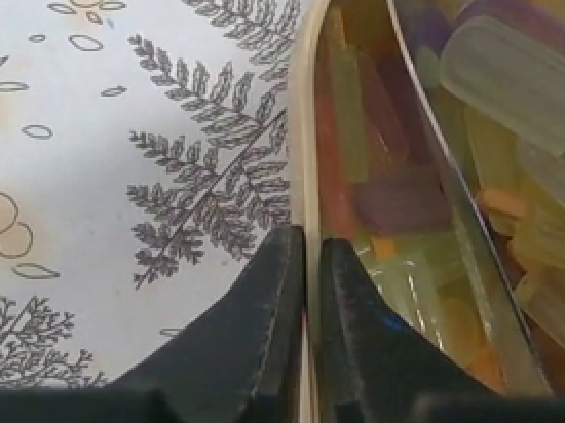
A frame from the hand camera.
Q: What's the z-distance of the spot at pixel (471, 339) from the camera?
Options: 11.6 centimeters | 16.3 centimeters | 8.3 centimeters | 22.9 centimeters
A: 16.3 centimeters
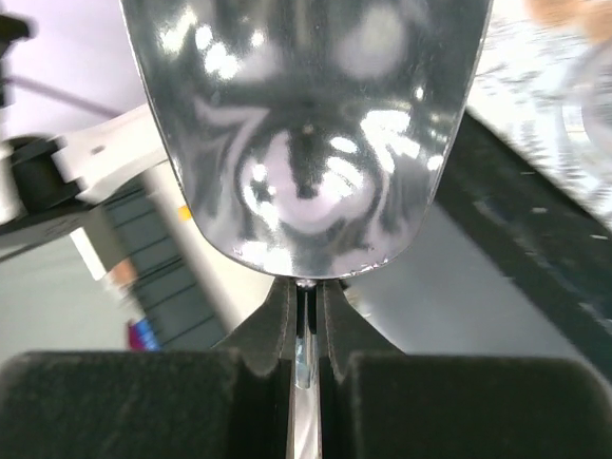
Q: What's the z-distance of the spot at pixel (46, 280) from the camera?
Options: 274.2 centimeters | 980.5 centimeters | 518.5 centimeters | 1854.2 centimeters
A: 274.2 centimeters
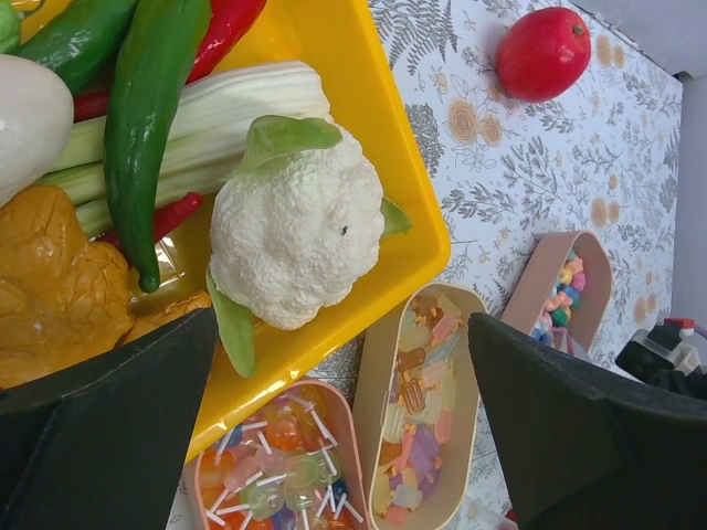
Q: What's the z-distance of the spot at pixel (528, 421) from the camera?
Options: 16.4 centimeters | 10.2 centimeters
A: 10.2 centimeters
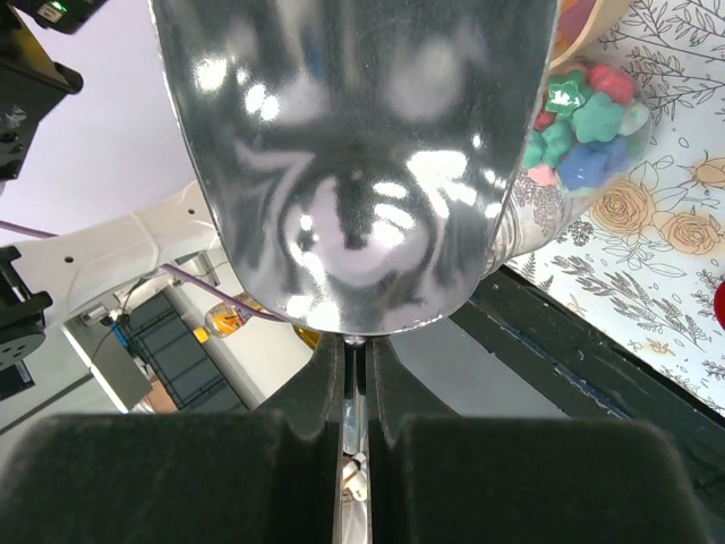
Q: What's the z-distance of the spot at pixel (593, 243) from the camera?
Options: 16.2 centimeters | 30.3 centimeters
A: 30.3 centimeters
